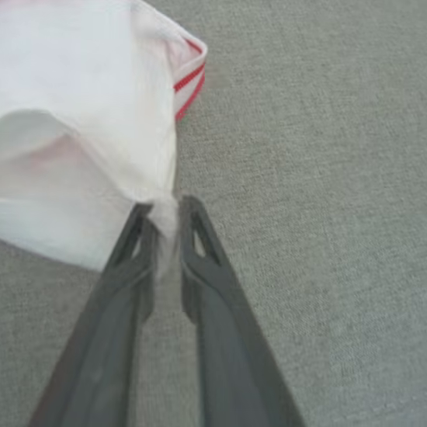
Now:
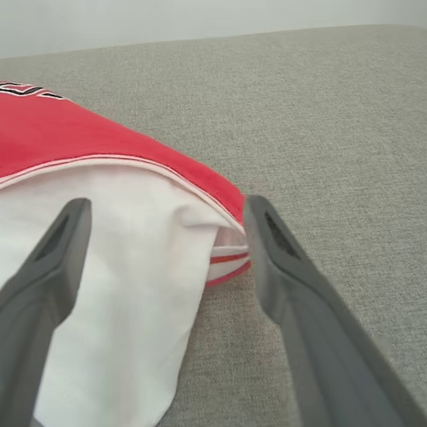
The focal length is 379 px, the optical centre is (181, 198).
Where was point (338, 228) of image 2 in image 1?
hidden
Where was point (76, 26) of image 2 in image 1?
out of view
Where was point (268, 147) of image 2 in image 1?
out of view
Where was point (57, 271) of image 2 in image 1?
on the gripper
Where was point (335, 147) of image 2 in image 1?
out of view
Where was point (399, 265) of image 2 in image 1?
[197, 98]
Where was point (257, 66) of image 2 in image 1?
out of view
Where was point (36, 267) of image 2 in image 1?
on the gripper
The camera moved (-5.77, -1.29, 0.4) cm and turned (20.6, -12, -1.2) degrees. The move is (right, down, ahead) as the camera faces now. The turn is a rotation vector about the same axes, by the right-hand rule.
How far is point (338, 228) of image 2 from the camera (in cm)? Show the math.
Same point in image 1: hidden, so can't triangulate
Estimated depth ≈ 20.0 cm
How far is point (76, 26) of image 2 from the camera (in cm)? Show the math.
Same point in image 1: out of view, so can't triangulate
Estimated depth ≈ 57.6 cm
